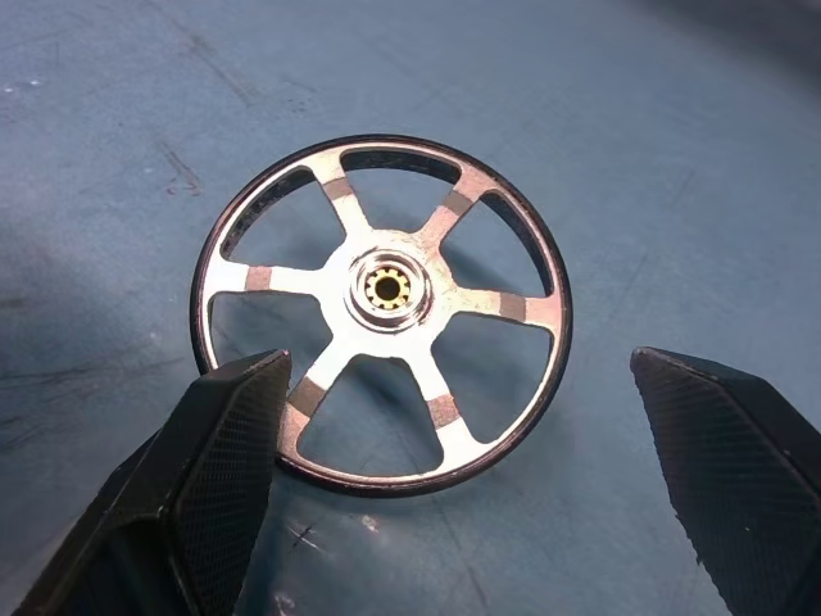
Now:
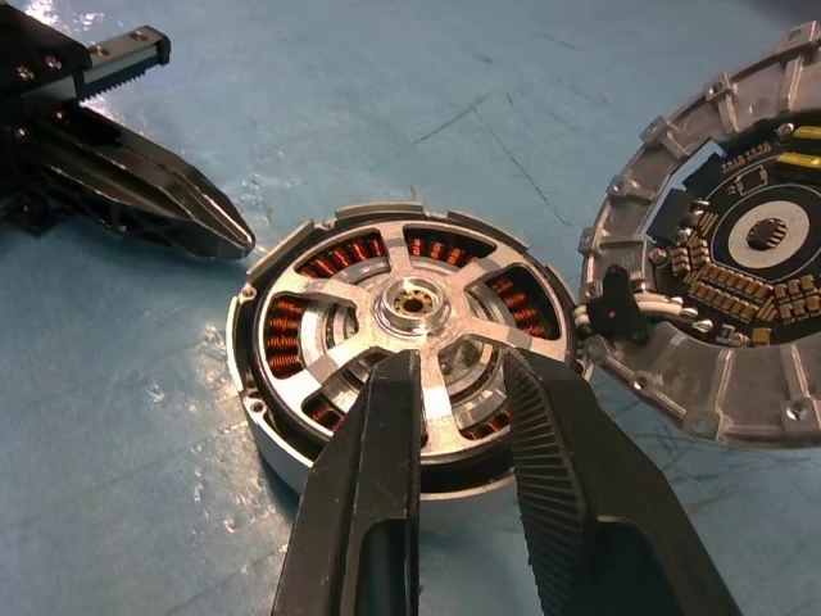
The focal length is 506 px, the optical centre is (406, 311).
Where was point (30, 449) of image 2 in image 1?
out of view
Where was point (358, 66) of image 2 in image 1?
out of view
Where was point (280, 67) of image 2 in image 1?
out of view
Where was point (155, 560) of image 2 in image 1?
out of view
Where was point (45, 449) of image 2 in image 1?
out of view
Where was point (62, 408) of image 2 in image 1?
out of view
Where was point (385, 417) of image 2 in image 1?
on the gripper
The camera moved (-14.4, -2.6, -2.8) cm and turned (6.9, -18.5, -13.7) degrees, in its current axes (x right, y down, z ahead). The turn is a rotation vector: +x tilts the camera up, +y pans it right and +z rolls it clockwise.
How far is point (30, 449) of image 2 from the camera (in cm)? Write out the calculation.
In image 1: out of view, so can't triangulate
Estimated depth: about 13.6 cm
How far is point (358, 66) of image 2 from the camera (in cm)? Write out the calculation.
In image 1: out of view, so can't triangulate
Estimated depth: about 28.0 cm
